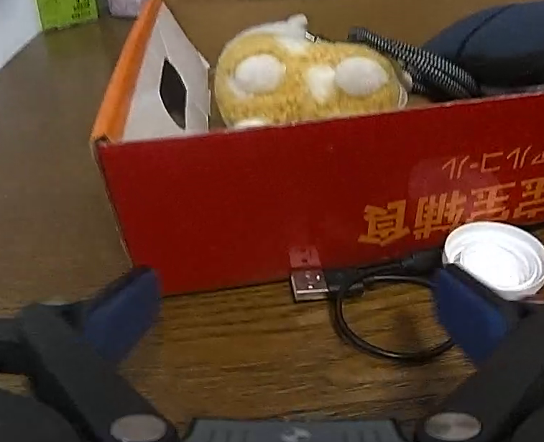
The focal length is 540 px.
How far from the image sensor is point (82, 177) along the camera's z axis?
297 millimetres

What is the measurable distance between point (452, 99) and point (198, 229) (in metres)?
0.159

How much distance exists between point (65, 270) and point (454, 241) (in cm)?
16.8

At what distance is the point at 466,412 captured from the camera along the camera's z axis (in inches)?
2.54

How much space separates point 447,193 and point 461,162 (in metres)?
0.014

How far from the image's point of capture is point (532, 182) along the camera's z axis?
195 mm

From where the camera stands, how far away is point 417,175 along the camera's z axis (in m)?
0.184

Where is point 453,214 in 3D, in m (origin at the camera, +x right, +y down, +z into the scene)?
(0.069, -0.001, 0.199)

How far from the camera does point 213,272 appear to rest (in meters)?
0.204

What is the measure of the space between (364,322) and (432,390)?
3.9 cm

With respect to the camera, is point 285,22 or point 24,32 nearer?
point 285,22

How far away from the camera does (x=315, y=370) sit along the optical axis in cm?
18.0

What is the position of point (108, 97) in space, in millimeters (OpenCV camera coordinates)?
(-64, -46, 197)

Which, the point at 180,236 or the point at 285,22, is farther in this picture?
the point at 285,22

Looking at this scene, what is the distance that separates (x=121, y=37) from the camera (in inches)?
20.51

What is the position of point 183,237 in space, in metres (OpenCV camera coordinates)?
(-0.032, 0.006, 0.191)

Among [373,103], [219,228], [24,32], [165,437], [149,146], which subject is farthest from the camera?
[24,32]

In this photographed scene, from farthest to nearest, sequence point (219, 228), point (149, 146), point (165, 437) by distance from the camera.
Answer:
point (219, 228), point (149, 146), point (165, 437)

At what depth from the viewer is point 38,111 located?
0.383 metres

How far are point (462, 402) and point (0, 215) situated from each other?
271 mm

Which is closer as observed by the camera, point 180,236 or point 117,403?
point 117,403

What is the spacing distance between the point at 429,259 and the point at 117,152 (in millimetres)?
124

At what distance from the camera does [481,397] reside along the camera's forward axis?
0.221 ft
